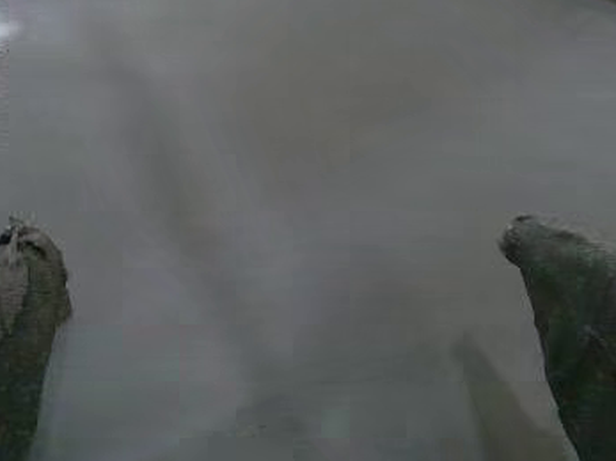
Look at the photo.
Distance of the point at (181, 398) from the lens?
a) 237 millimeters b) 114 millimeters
b
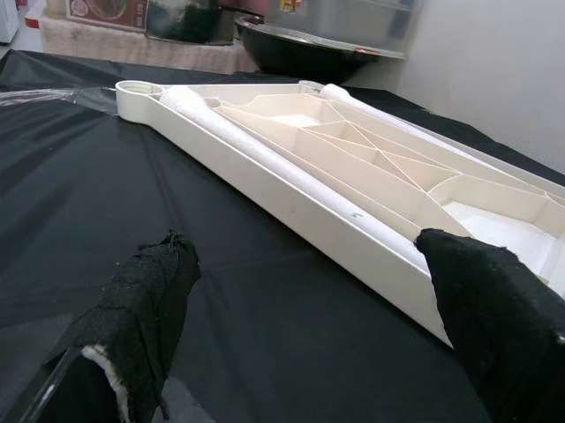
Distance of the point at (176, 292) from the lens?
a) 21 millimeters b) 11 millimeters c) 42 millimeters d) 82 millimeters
d
